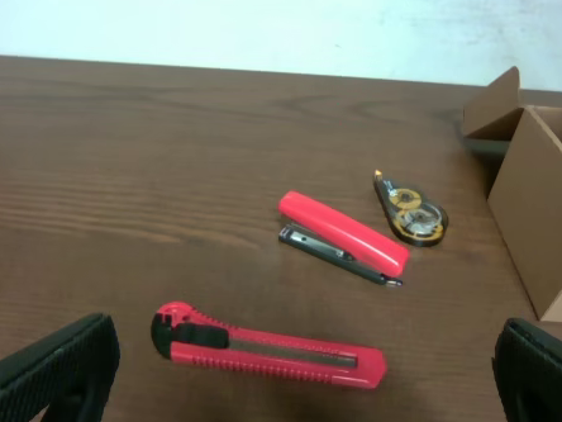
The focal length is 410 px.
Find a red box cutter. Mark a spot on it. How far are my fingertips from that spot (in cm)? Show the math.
Where the fingertips would meet: at (300, 340), depth ≈ 9.5 cm
Red box cutter: at (195, 340), depth ≈ 24.6 cm
Forward = object depth − fingertip depth = 24.6 − 9.5 = 15.1 cm
Right of the fingertips ≈ -6.5 cm
Down from the fingertips ≈ 5.3 cm
Distance = √(forward² + right² + down²) = √(15.1² + (-6.5)² + 5.3²) = 17.3 cm
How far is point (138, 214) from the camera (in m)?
0.347
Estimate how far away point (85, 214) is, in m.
0.344
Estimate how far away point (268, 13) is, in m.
0.545
